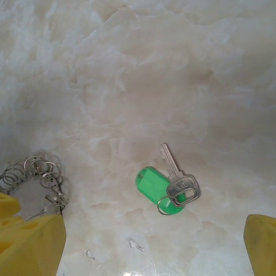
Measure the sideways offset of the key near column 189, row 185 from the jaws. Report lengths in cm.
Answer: Roughly 2.8 cm to the right for the key near column 189, row 185.
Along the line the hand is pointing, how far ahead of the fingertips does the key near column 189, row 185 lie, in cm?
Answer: Roughly 7.5 cm ahead of the tips.
